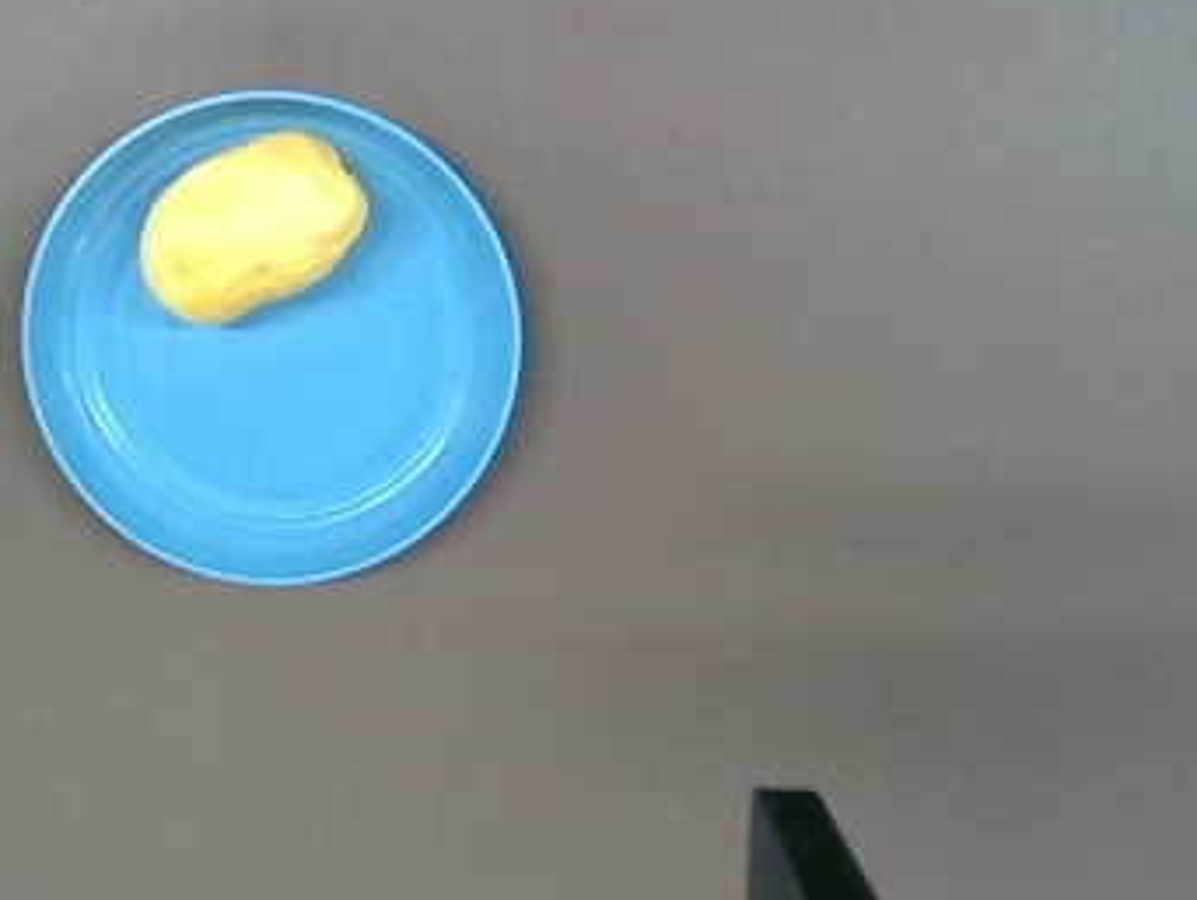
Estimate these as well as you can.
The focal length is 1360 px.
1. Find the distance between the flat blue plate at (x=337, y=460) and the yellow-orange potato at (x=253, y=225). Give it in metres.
0.110 m
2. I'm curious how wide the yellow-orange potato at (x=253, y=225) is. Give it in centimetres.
5.8 cm
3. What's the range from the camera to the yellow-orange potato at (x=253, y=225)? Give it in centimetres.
51.0 cm
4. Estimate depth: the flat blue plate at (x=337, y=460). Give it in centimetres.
56.2 cm
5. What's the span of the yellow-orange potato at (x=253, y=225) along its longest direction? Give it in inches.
3.5 in
